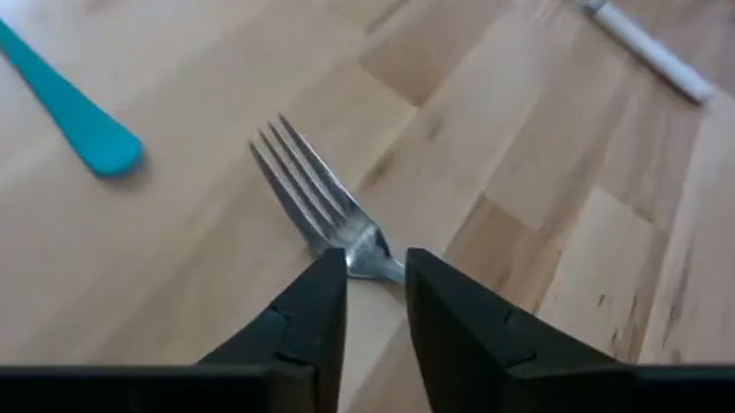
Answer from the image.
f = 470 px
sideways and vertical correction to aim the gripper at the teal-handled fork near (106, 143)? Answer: To point right at the teal-handled fork near (106, 143), I need to shift 9.4 cm left and 1.3 cm up.
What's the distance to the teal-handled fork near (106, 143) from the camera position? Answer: The distance from the camera to the teal-handled fork near (106, 143) is 16.9 cm.
